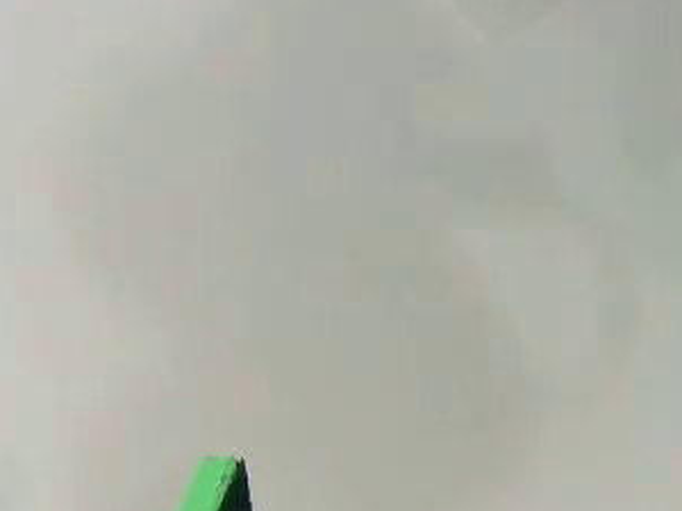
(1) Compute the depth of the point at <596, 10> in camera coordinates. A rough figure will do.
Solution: 31cm
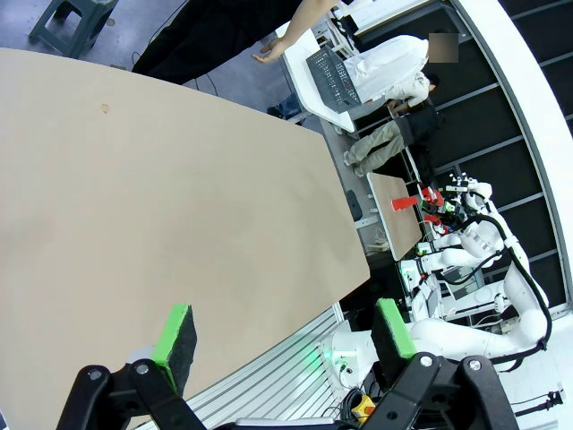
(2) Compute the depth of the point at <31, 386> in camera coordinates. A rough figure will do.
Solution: 26cm
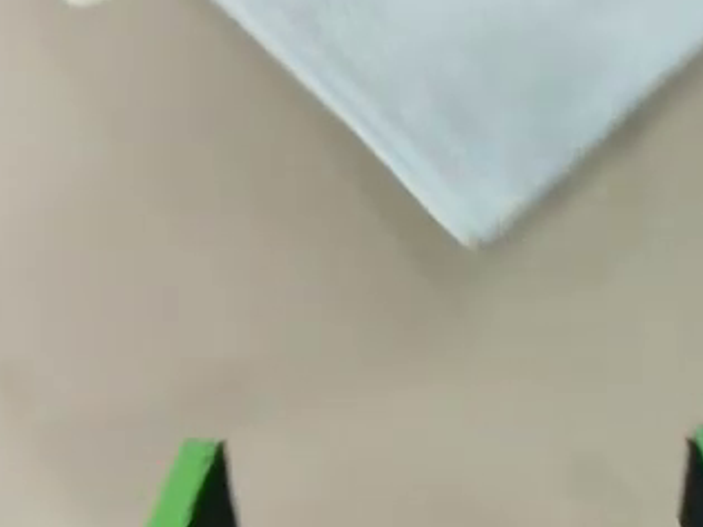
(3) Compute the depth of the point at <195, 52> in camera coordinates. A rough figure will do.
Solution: 28cm
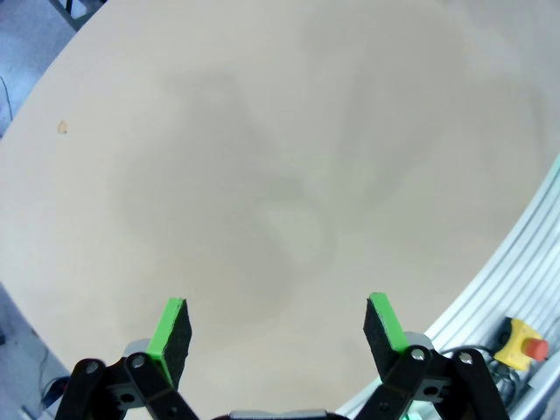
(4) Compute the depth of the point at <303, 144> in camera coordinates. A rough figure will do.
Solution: 32cm
